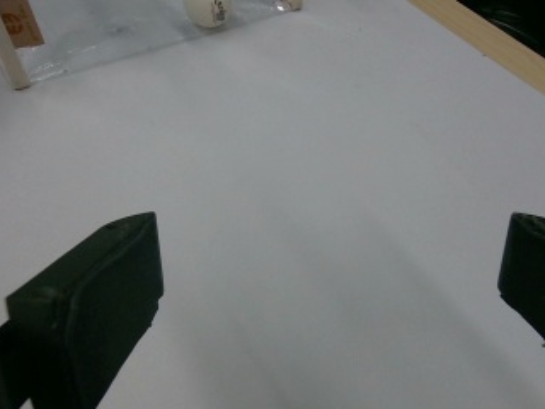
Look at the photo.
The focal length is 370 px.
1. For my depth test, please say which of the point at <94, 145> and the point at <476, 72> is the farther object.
The point at <476, 72>
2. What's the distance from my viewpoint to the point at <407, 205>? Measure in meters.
~0.231 m
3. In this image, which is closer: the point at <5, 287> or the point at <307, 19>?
The point at <5, 287>
